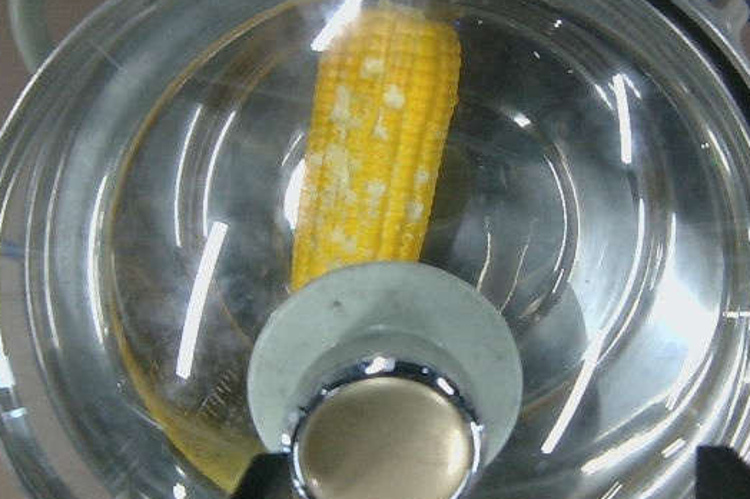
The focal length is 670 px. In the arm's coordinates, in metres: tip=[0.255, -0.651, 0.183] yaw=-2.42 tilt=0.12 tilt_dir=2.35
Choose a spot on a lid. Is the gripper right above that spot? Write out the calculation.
Lid: at (616, 205)
Where the gripper would land: (488, 462)
Offset right in the image ≈ 0.060 m
Offset up in the image ≈ 0.038 m
Image right, in the arm's axes = (cos(yaw), sin(yaw)) = (cos(-2.42), sin(-2.42)) = (-0.751, -0.661)
Image up, in the arm's axes = (-sin(yaw), cos(yaw)) = (0.661, -0.751)
Move = offset right · image right + offset up · image up = 0.060 · (-0.751, -0.661) + 0.038 · (0.661, -0.751) = (-0.020, -0.068) m
New position = tip + move = (0.255, -0.651) + (-0.020, -0.068) = (0.235, -0.719) m
Length of the move = √((-0.020)² + (-0.068)²) = 0.071 m
Lined up (within 0.02 m)? 0.071 ≥ 0.02, so no
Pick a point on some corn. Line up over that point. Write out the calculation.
Corn: at (387, 80)
Where the gripper would land: (488, 462)
Offset right in the image ≈ -0.027 m
Offset up in the image ≈ 0.089 m
Image right, in the arm's axes = (cos(yaw), sin(yaw)) = (cos(-2.42), sin(-2.42)) = (-0.751, -0.661)
Image up, in the arm's axes = (-sin(yaw), cos(yaw)) = (0.661, -0.751)
Move = offset right · image right + offset up · image up = -0.027 · (-0.751, -0.661) + 0.089 · (0.661, -0.751) = (0.079, -0.049) m
New position = tip + move = (0.255, -0.651) + (0.079, -0.049) = (0.334, -0.700) m
Length of the move = √(0.079² + (-0.049)²) = 0.093 m
Lined up before the move (within 0.02 m)? 0.093 ≥ 0.02, so no
